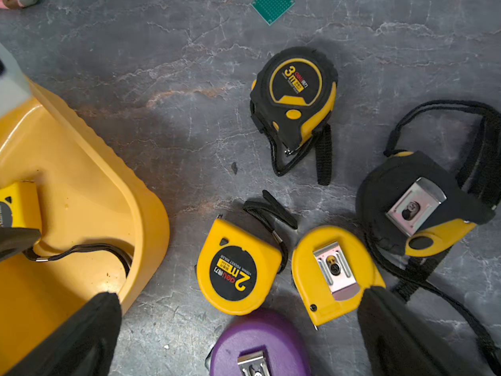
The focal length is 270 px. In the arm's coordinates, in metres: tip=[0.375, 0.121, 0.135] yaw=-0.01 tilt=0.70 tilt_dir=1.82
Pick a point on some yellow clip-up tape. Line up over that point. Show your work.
Yellow clip-up tape: at (334, 271)
Going straight down, the gripper lands at: (270, 266)
Offset right in the image ≈ 0.045 m
Offset up in the image ≈ -0.001 m
Image right, in the arm's axes = (cos(yaw), sin(yaw)) = (cos(-0.01), sin(-0.01)) = (1.000, -0.010)
Image up, in the arm's axes = (-sin(yaw), cos(yaw)) = (0.010, 1.000)
Move = offset right × image right + offset up × image up = 0.045 × (1.000, -0.010) + (-0.001) × (0.010, 1.000) = (0.045, -0.001) m
Goal = tip + move = (0.375, 0.121) + (0.045, -0.001) = (0.420, 0.120) m
Length of the move = √(0.045² + (-0.001)²) = 0.045 m
Lined up already (within 0.02 m)? 0.045 ≥ 0.02, so no
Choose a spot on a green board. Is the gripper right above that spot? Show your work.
Green board: at (272, 4)
Going straight down, the gripper lands at: (270, 266)
Offset right in the image ≈ 0.004 m
Offset up in the image ≈ 0.217 m
Image right, in the arm's axes = (cos(yaw), sin(yaw)) = (cos(-0.01), sin(-0.01)) = (1.000, -0.010)
Image up, in the arm's axes = (-sin(yaw), cos(yaw)) = (0.010, 1.000)
Move = offset right × image right + offset up × image up = 0.004 × (1.000, -0.010) + 0.217 × (0.010, 1.000) = (0.006, 0.217) m
Goal = tip + move = (0.375, 0.121) + (0.006, 0.217) = (0.381, 0.338) m
Length of the move = √(0.006² + 0.217²) = 0.217 m
Lined up (within 0.02 m)? 0.217 ≥ 0.02, so no
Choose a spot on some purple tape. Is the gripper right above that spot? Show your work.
Purple tape: at (260, 358)
Going straight down, the gripper lands at: (270, 266)
Offset right in the image ≈ -0.006 m
Offset up in the image ≈ -0.054 m
Image right, in the arm's axes = (cos(yaw), sin(yaw)) = (cos(-0.01), sin(-0.01)) = (1.000, -0.010)
Image up, in the arm's axes = (-sin(yaw), cos(yaw)) = (0.010, 1.000)
Move = offset right × image right + offset up × image up = -0.006 × (1.000, -0.010) + (-0.054) × (0.010, 1.000) = (-0.007, -0.054) m
Goal = tip + move = (0.375, 0.121) + (-0.007, -0.054) = (0.368, 0.067) m
Length of the move = √((-0.007)² + (-0.054)²) = 0.054 m
Lined up (within 0.02 m)? 0.054 ≥ 0.02, so no
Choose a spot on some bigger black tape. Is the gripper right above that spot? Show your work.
Bigger black tape: at (416, 209)
Going straight down, the gripper lands at: (270, 266)
Offset right in the image ≈ 0.096 m
Offset up in the image ≈ 0.038 m
Image right, in the arm's axes = (cos(yaw), sin(yaw)) = (cos(-0.01), sin(-0.01)) = (1.000, -0.010)
Image up, in the arm's axes = (-sin(yaw), cos(yaw)) = (0.010, 1.000)
Move = offset right × image right + offset up × image up = 0.096 × (1.000, -0.010) + 0.038 × (0.010, 1.000) = (0.096, 0.037) m
Goal = tip + move = (0.375, 0.121) + (0.096, 0.037) = (0.471, 0.158) m
Length of the move = √(0.096² + 0.037²) = 0.103 m
Lined up (within 0.02 m)? 0.103 ≥ 0.02, so no
